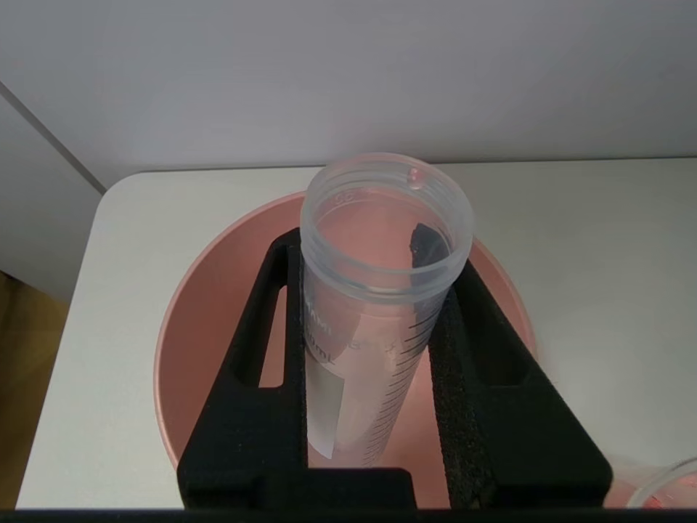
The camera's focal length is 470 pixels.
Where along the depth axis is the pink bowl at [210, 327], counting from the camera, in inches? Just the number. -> 8.5
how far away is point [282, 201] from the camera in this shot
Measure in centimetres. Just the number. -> 21.0
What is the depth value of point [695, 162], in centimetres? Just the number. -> 29.3
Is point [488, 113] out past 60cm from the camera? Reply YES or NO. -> NO
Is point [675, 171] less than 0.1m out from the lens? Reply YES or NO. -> NO
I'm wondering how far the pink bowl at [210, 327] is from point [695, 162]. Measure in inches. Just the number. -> 11.8
